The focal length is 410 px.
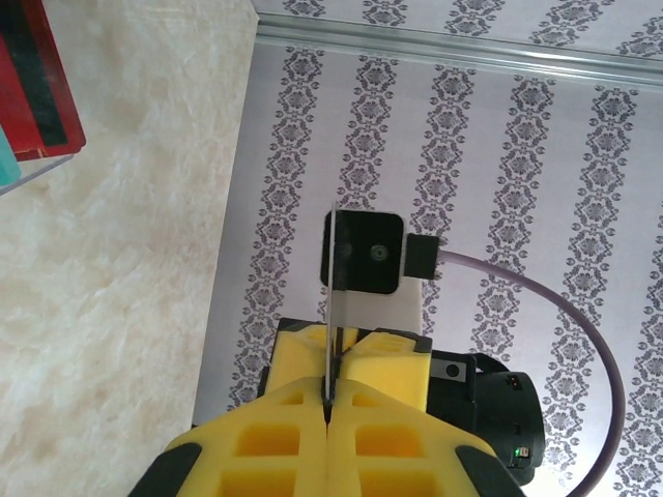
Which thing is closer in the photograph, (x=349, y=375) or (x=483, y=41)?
(x=349, y=375)

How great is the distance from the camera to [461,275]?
0.694 metres

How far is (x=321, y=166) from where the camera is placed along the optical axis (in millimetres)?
723

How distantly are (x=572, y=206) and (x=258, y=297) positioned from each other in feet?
1.841

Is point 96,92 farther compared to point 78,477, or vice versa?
point 78,477

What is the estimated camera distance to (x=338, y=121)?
722 millimetres

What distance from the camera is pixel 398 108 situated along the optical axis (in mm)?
712

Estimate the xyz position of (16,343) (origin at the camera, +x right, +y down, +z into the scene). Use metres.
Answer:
(-0.216, 0.064, 0.282)

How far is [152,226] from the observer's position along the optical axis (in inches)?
17.35

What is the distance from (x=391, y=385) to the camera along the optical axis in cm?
12.4

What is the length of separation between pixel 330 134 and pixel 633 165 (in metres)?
0.513

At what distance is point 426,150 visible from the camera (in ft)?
2.318

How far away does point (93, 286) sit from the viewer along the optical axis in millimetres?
357

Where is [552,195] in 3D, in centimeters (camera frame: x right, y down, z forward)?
(38.7, -9.6, 68.6)

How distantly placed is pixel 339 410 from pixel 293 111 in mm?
715

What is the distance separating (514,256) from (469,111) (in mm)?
261

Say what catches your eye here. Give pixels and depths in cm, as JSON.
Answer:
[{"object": "red card", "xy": [32, 72], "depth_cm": 18.5}]

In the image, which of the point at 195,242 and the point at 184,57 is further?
the point at 195,242
